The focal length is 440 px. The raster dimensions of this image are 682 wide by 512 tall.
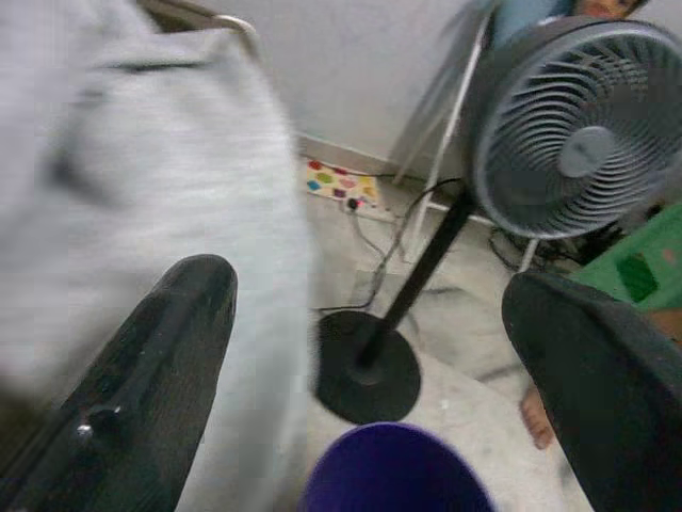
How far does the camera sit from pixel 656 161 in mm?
523

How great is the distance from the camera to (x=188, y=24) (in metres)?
0.31

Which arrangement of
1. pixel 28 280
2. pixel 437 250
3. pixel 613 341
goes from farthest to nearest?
pixel 437 250, pixel 28 280, pixel 613 341

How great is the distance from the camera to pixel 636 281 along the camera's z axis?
109.3cm

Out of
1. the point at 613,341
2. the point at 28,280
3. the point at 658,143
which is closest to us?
the point at 613,341

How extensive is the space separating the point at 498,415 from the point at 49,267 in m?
1.10

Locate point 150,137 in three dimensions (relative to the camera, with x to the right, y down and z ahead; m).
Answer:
(-0.071, -0.045, 0.161)

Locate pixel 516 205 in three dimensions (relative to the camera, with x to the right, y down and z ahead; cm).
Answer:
(21.7, -6.6, 54.7)

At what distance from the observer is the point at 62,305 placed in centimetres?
11.6

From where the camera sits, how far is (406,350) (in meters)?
1.06

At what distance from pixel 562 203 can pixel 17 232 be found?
0.57 meters

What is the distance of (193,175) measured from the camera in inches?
6.40

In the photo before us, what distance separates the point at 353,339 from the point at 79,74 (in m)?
0.92

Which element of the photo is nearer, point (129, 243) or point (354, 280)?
point (129, 243)

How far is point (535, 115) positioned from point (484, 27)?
854 mm

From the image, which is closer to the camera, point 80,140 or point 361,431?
point 80,140

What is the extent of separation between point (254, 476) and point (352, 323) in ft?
2.98

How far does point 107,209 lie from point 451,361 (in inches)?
42.24

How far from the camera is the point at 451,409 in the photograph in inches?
40.05

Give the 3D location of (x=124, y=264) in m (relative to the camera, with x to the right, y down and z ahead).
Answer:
(-0.065, 0.002, 0.130)

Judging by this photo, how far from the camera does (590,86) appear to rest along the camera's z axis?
1.530ft

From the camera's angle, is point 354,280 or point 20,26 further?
point 354,280

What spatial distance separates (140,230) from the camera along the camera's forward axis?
13.8 centimetres
